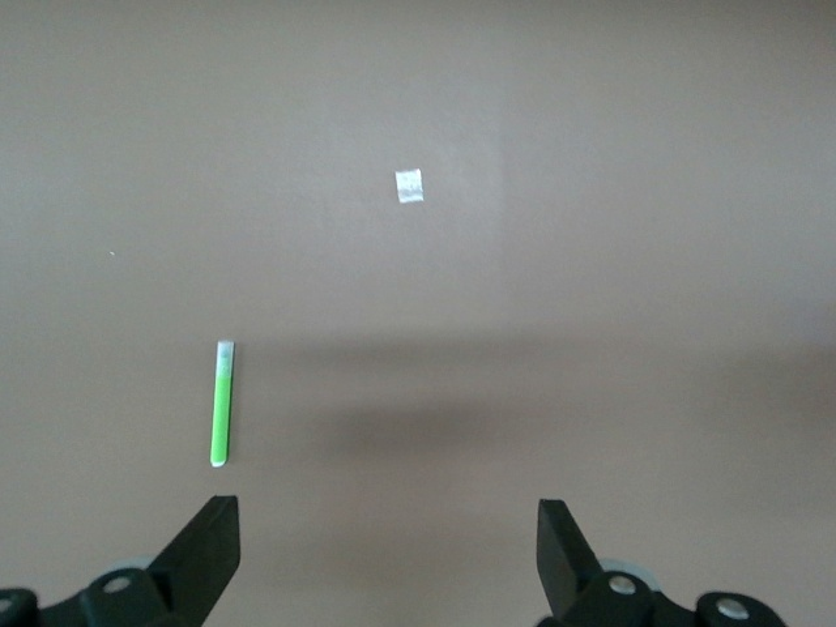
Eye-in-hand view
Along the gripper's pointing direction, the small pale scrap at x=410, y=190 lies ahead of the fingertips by 13.8 inches.
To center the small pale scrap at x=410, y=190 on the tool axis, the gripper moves 0.1 inches left and 6.3 inches up.
